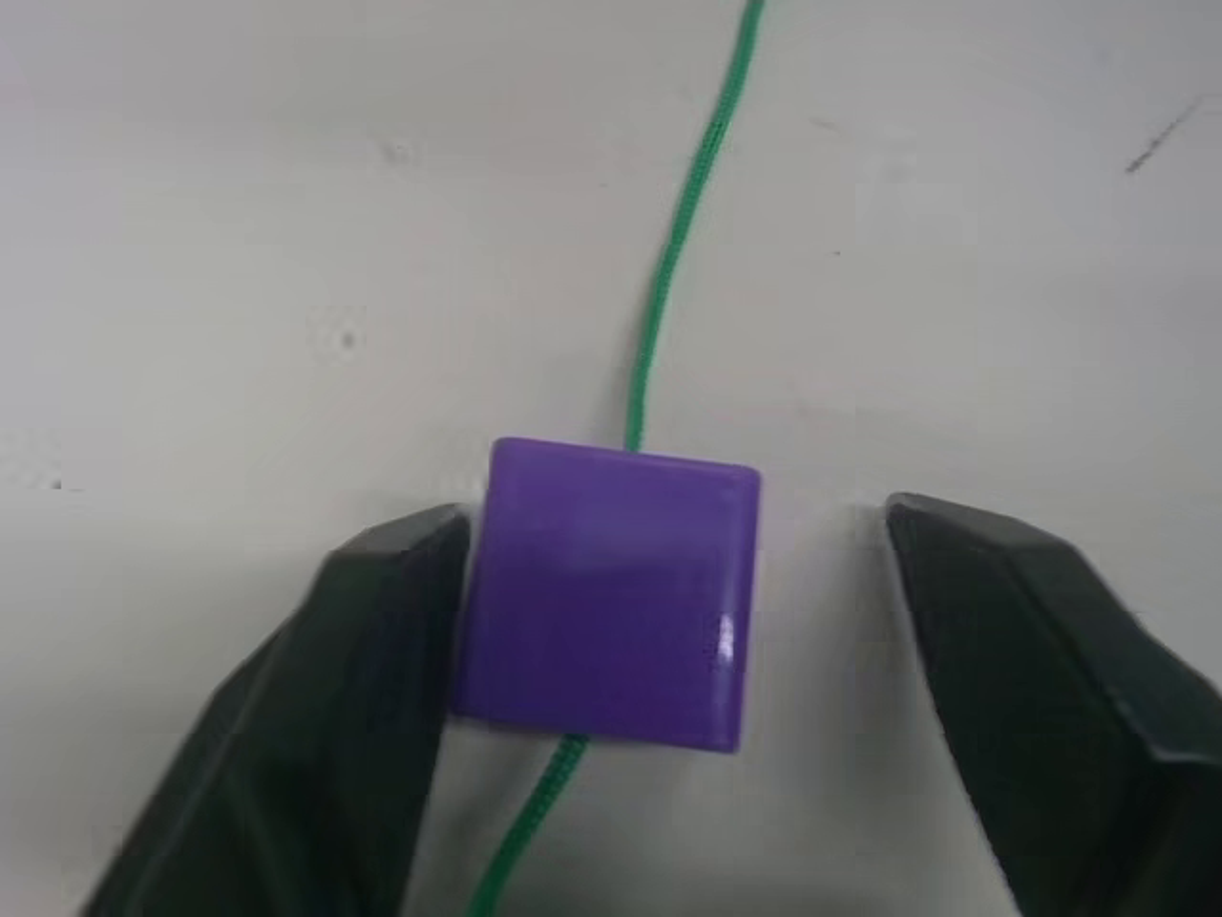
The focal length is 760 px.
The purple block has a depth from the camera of 8.2 cm.
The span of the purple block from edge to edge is 3.1 cm.
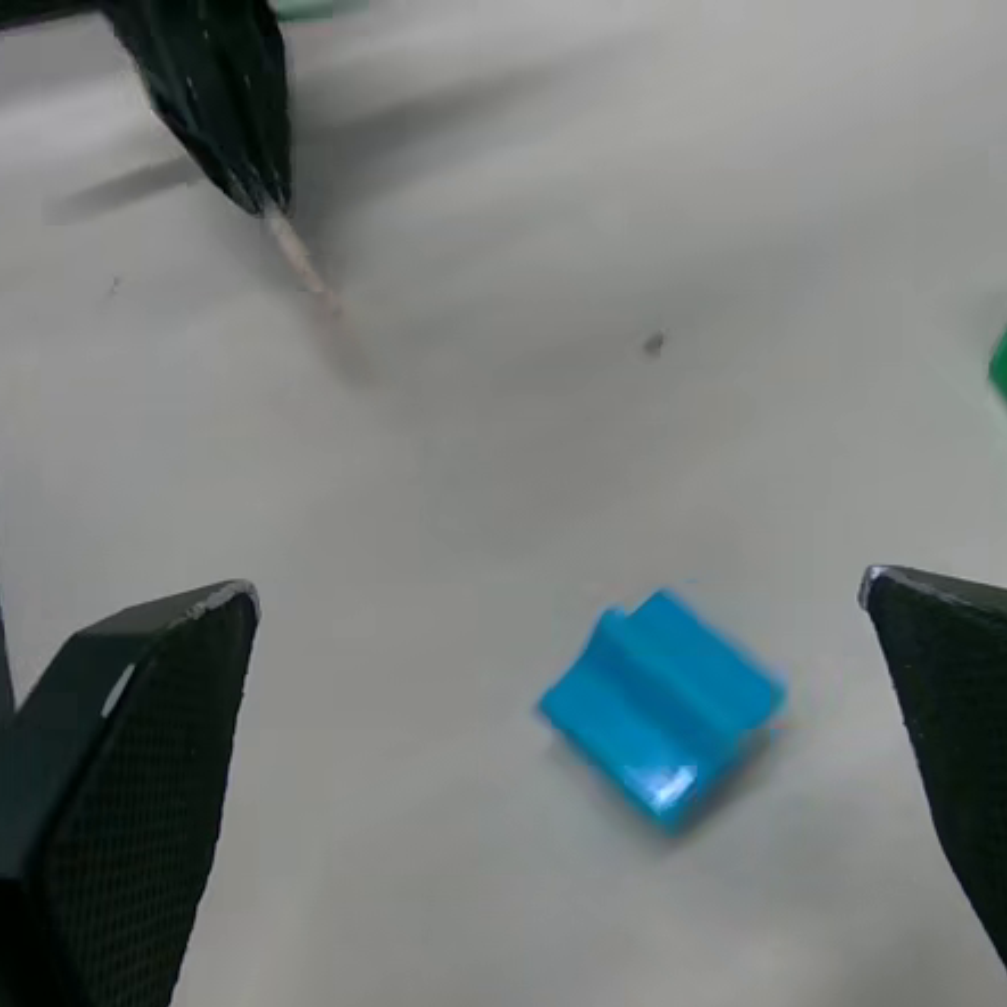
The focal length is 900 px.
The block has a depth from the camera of 14.9 cm.
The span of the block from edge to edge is 3.2 cm.
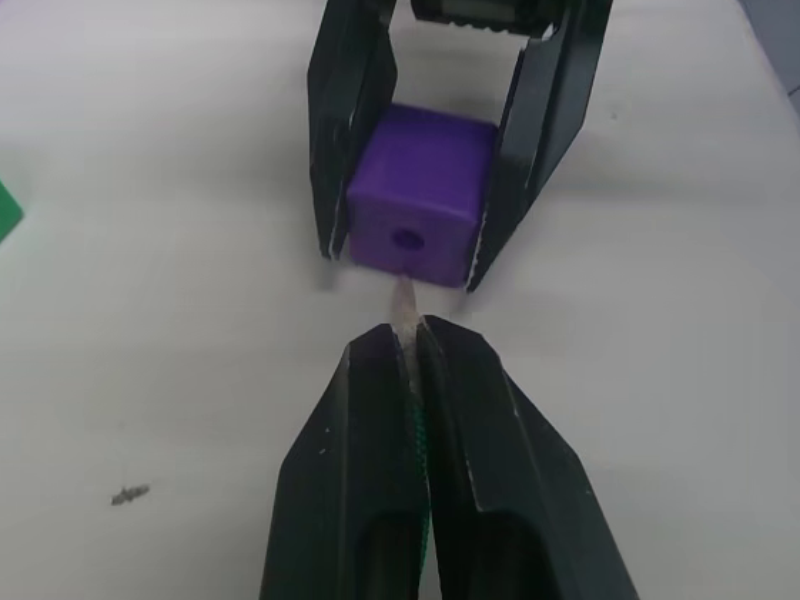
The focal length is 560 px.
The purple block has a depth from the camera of 12.8 cm.
